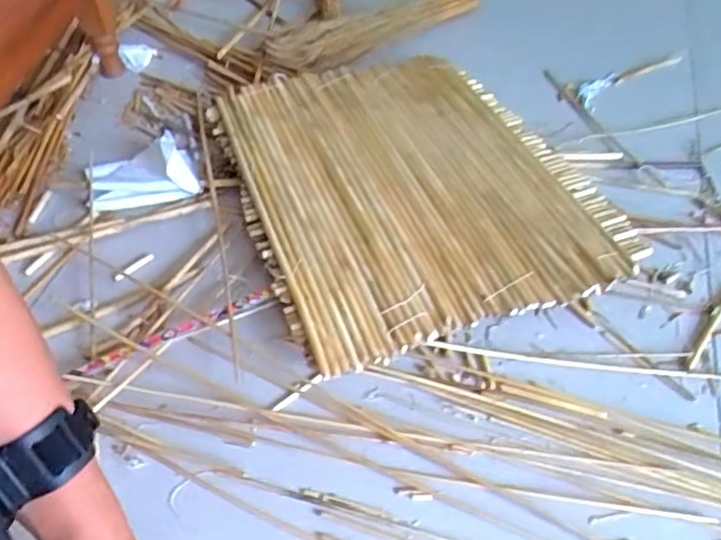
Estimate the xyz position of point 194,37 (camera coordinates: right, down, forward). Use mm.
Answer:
(-270, -379, 1008)

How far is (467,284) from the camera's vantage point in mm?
705

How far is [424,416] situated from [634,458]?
21.3 centimetres

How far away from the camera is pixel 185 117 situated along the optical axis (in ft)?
2.981

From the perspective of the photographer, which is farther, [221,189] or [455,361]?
[221,189]

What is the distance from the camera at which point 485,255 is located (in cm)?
74.2

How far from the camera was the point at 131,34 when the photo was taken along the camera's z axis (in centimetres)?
99.8

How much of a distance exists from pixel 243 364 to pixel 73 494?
1.134ft

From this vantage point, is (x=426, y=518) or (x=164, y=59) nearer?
(x=426, y=518)

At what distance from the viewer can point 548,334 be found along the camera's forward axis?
2.367 feet

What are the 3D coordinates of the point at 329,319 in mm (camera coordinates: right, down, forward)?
(-33, 54, 673)

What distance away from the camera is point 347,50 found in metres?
0.986

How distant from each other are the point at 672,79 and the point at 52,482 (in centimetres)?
106.1

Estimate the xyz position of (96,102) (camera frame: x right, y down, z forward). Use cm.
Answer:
(-40.5, -25.7, 94.8)

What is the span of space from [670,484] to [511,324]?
8.91 inches

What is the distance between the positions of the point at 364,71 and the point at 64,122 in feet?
1.459

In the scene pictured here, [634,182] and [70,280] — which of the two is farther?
[634,182]

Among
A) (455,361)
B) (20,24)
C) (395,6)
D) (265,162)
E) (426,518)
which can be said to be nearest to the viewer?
(426,518)

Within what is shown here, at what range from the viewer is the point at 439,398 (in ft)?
2.178

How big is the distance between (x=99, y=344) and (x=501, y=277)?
1.502ft

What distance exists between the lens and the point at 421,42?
42.71 inches

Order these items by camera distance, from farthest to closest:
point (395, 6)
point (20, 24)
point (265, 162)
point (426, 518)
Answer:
point (395, 6), point (20, 24), point (265, 162), point (426, 518)

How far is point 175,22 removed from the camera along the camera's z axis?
3.350 feet
